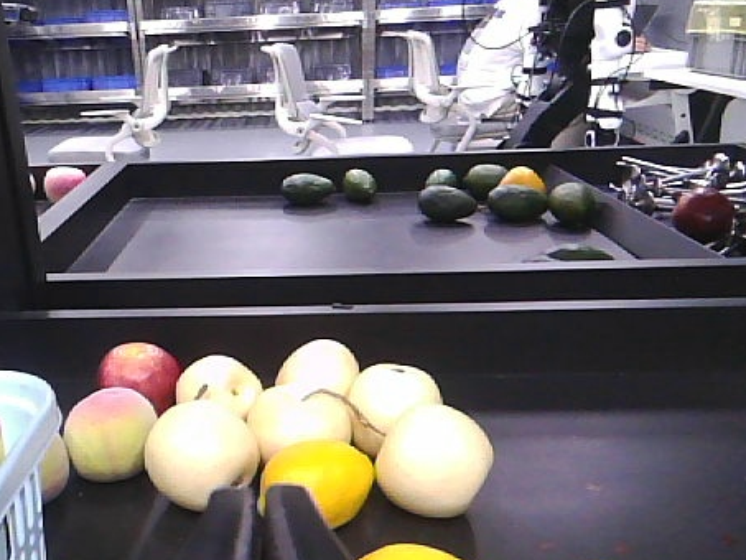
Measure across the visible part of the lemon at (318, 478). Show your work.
True span ~ 7.5 cm
Opposite edges: (266, 464), (367, 493)
Apparent span = sqrt((367 - 266)**2 + (493 - 464)**2) = 105 px
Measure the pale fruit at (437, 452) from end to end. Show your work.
True span ~ 7.9 cm
Opposite edges: (409, 509), (459, 411)
Apparent span = sqrt((459 - 409)**2 + (509 - 411)**2) = 110 px
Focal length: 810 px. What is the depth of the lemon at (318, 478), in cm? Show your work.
Distance = focal length * true span / apparent span = 810 * 7.5 / 105 = 57.9 cm
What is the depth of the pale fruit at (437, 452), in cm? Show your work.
Distance = focal length * true span / apparent span = 810 * 7.9 / 110 = 58.2 cm
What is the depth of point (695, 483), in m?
0.620
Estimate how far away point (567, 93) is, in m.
2.313
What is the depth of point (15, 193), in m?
0.850
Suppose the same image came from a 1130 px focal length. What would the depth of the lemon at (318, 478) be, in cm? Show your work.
Distance = focal length * true span / apparent span = 1130 * 7.5 / 105 = 80.7 cm
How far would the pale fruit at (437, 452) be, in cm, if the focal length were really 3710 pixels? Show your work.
Distance = focal length * true span / apparent span = 3710 * 7.9 / 110 = 266.4 cm
